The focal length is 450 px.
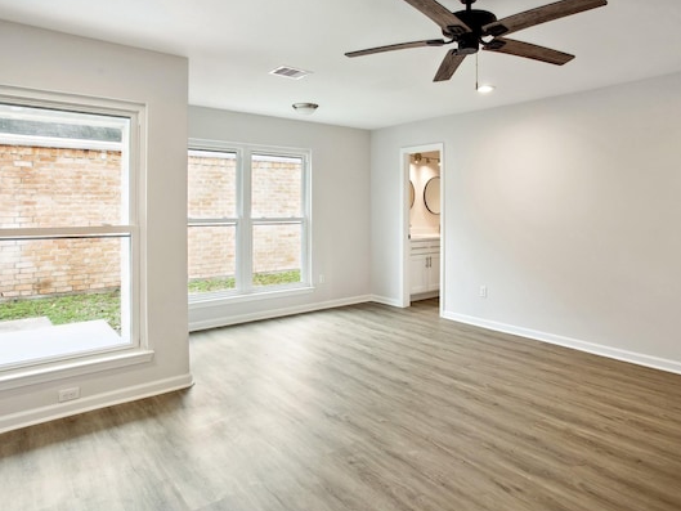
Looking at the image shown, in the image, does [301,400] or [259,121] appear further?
[259,121]

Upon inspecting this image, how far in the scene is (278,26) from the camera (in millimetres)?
2904

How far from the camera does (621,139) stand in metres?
4.13

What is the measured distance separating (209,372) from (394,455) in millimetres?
1962

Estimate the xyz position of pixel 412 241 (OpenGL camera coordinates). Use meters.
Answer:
(1.06, 0.21, -6.64)

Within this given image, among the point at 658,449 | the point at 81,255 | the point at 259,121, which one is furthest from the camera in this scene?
the point at 259,121

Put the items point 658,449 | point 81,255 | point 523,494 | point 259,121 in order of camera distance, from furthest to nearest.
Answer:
point 259,121
point 81,255
point 658,449
point 523,494

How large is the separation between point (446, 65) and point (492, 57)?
917mm

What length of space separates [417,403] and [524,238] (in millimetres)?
2568

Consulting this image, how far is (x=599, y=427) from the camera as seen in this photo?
2.89 meters

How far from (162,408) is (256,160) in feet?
11.2

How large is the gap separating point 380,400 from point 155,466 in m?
1.54

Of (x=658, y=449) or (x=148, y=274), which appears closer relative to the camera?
(x=658, y=449)

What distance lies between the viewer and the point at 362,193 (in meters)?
6.76

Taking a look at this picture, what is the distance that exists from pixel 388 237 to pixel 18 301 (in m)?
4.56

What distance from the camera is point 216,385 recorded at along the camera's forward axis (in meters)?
3.65

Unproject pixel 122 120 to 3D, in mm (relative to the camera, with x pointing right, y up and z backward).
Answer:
(-1602, 999, -3372)

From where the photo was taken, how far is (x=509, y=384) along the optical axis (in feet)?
11.9

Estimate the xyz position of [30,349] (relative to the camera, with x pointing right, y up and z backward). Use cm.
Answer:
(-209, -63, -313)

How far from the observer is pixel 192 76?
4.01 m

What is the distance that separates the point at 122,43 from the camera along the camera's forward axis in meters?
3.21

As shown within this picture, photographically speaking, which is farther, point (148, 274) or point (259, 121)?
point (259, 121)

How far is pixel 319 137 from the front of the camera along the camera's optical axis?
6.24 metres
